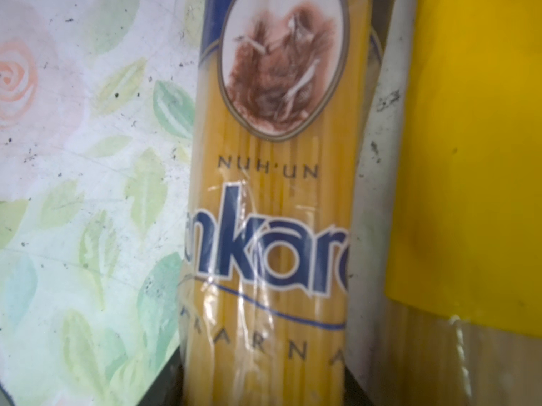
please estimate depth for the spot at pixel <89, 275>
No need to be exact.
11 cm.
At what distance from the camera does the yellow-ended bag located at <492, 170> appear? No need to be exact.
8 cm.
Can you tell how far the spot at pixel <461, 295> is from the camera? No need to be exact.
7 cm.
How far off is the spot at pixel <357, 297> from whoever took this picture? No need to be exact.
10 cm.
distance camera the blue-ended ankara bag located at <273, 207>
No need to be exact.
6 cm.
